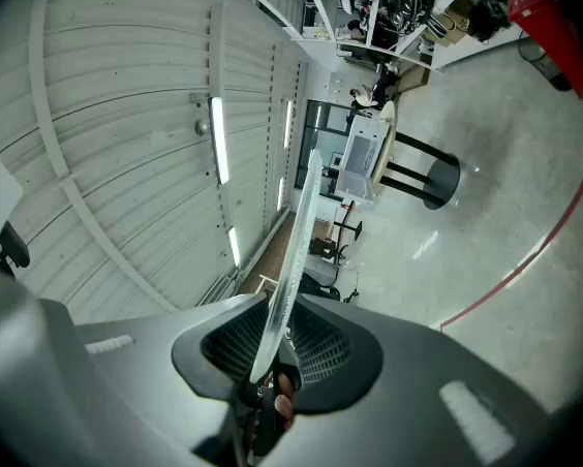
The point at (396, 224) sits 2159 mm from the camera.
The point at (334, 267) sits 5041 mm from the camera.
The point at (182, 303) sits 2852 mm from the camera.
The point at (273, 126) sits 3562 mm from the camera.
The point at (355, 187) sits 1021 mm from the camera.
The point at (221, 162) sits 2021 mm from the camera.
